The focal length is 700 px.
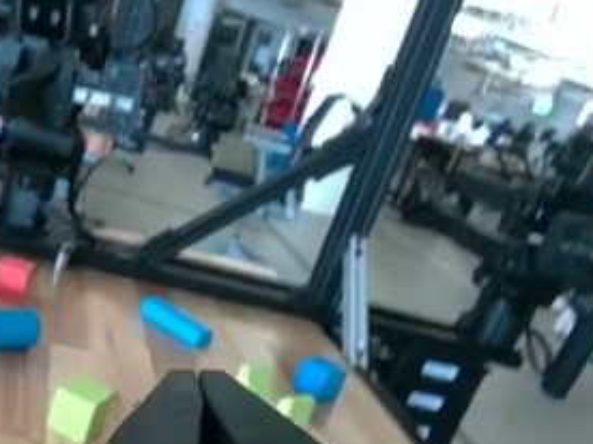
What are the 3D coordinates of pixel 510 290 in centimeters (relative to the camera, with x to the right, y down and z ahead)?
(25.0, 8.6, 90.8)

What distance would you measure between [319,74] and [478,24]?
905 millimetres

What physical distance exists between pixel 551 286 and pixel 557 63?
3.661 metres

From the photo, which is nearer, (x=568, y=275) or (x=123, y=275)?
(x=123, y=275)

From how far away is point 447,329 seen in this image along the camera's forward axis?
0.918 meters

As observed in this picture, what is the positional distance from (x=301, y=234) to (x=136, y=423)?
0.901 meters

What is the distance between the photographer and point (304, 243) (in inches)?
38.79

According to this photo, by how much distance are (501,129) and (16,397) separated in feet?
13.519

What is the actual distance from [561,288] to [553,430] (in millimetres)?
2360

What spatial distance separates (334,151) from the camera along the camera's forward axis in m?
0.796

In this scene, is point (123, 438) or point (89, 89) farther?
point (89, 89)

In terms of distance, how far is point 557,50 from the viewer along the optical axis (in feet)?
13.940

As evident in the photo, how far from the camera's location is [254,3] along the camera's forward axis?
4.082 meters

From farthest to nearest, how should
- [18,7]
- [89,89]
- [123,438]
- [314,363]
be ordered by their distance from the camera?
[314,363]
[89,89]
[18,7]
[123,438]

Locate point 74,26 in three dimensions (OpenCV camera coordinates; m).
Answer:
(-0.183, -0.161, 0.562)

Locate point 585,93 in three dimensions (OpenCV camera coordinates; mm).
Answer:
(1526, -686, 4285)

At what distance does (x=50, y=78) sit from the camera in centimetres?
54.5

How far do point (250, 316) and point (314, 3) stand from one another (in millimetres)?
3612

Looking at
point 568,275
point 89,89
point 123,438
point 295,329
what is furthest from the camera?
point 568,275

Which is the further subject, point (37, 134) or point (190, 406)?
point (37, 134)

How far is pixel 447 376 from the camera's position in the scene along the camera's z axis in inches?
35.37

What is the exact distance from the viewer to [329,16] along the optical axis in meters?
4.139

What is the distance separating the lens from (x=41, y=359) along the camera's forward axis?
0.500 meters
